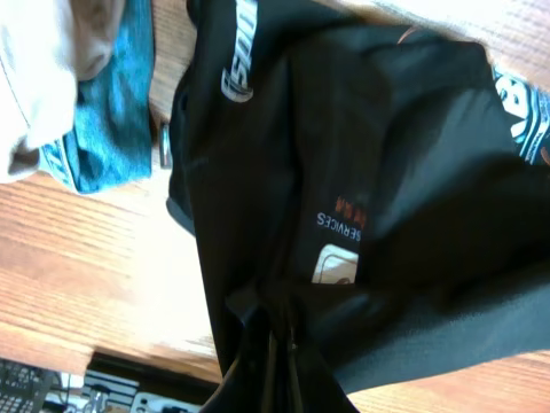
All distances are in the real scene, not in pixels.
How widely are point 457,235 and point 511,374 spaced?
0.728 ft

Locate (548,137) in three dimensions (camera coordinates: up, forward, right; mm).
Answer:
(40, 207, 156)

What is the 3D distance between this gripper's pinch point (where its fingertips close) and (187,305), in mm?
237

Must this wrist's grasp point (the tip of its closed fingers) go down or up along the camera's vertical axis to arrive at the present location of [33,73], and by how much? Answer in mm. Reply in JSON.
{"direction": "up", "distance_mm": 76}

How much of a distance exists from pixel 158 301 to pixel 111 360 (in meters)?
0.11

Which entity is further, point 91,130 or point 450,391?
point 450,391

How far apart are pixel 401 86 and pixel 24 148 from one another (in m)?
0.17

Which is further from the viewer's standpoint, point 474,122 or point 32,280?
point 32,280

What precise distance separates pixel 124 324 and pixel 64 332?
2.49 inches

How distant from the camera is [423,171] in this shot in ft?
0.68

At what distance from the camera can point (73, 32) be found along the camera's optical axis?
12.2cm

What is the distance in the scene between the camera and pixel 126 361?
1.216 ft

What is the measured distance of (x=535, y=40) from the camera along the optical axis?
0.18 meters

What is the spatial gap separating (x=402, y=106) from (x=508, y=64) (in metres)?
0.06

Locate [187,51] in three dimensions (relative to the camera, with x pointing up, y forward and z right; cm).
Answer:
(8.1, 19.4, -4.5)

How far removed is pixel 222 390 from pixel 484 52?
198mm

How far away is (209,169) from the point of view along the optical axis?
6.95 inches

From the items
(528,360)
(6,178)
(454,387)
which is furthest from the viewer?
(454,387)

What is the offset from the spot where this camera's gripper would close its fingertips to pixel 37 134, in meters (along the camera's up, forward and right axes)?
(0.061, 0.048, -0.092)

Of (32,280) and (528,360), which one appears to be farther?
(528,360)

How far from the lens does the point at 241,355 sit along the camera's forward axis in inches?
2.85

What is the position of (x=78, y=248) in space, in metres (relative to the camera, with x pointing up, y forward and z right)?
(-0.032, 0.283, -0.148)

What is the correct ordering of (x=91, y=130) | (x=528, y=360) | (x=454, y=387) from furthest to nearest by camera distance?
(x=454, y=387)
(x=528, y=360)
(x=91, y=130)

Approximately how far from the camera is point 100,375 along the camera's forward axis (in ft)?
1.17

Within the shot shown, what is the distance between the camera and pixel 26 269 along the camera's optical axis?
0.30 metres

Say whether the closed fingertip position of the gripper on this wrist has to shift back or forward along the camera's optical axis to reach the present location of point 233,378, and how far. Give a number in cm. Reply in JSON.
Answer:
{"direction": "back", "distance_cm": 3.1}

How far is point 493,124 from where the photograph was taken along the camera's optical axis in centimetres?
20.2
